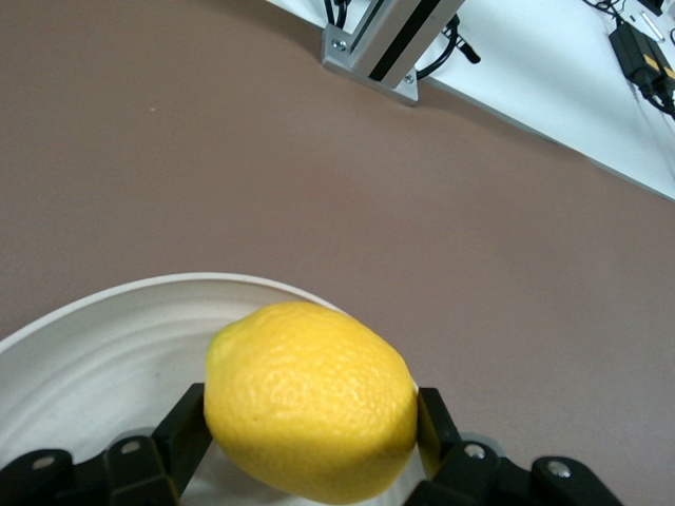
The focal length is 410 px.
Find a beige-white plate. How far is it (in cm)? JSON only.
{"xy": [95, 371], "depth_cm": 14.2}
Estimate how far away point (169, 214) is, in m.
0.19
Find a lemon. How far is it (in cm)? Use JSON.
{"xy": [310, 400], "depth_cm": 11.4}
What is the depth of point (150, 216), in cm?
18.6
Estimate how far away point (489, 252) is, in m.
0.29
